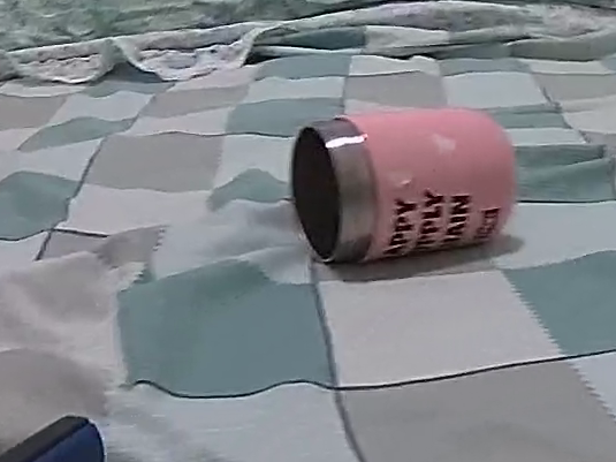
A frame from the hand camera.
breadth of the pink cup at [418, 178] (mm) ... 78
